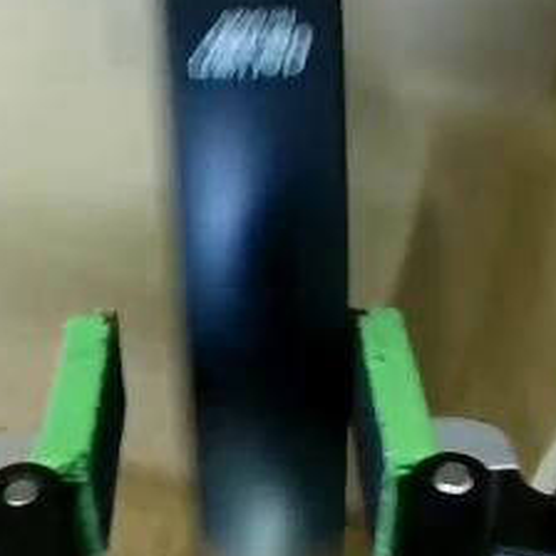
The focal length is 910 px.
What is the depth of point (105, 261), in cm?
22.1
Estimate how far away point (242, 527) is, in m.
0.171
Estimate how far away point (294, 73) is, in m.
0.144
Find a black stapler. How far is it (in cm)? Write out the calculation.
Location: (249, 152)
Opposite edges: (178, 262), (346, 252)
Apparent size = sqrt((346 - 178)^2 + (262 - 252)^2) = 168 px
True size ≈ 2.9 cm
Distance from the camera = focal length * true size / apparent size = 910 * 2.9 / 168 = 15.7 cm
